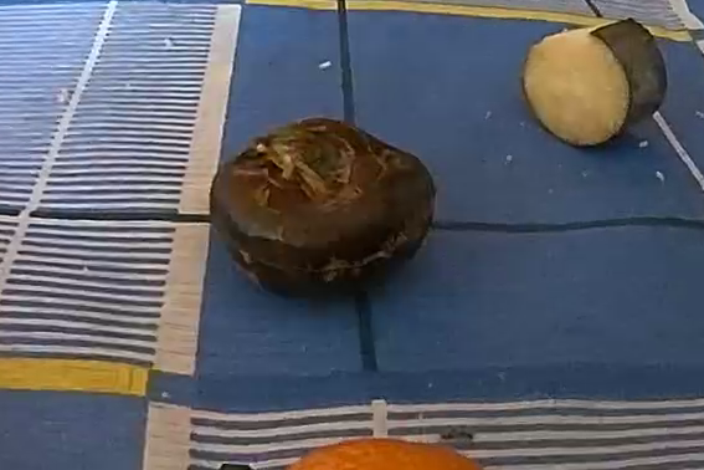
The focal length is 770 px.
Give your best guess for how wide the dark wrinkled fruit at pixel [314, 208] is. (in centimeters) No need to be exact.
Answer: Best guess: 4 centimeters.
